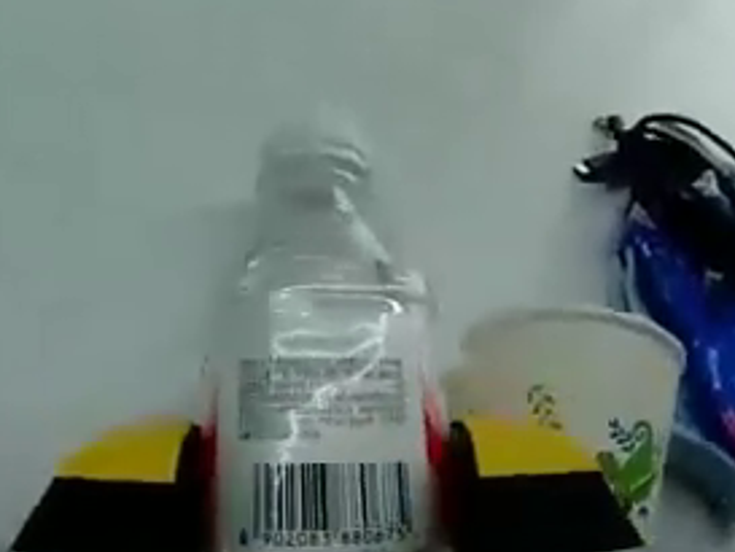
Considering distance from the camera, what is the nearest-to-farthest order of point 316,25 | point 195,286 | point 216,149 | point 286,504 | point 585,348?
point 286,504, point 585,348, point 195,286, point 216,149, point 316,25

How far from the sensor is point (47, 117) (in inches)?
6.33

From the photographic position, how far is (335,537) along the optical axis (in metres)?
0.092

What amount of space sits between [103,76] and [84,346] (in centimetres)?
9.8

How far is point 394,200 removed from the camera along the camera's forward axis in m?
0.205

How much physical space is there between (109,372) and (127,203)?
0.054 m

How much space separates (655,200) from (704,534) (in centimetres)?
14.9

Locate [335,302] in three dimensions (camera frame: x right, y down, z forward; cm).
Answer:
(-0.6, 0.5, 11.1)

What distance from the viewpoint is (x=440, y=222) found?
0.686ft

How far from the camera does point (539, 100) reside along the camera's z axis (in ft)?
0.901

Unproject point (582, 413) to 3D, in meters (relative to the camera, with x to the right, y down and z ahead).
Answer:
(0.049, 0.033, 0.121)

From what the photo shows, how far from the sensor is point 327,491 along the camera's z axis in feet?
0.310

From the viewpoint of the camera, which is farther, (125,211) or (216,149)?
(216,149)

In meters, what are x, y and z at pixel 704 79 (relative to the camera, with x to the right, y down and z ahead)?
(0.293, -0.154, 0.405)

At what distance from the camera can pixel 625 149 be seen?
0.804 feet

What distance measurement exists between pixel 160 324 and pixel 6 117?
0.289ft

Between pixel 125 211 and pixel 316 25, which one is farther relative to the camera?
pixel 316 25

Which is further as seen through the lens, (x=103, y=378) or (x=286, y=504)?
(x=103, y=378)

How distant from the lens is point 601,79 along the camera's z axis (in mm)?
316

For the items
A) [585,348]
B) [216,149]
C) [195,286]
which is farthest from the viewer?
[216,149]

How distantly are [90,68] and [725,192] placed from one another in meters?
0.286

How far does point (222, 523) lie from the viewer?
0.308 ft

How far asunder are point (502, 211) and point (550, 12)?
0.192 metres
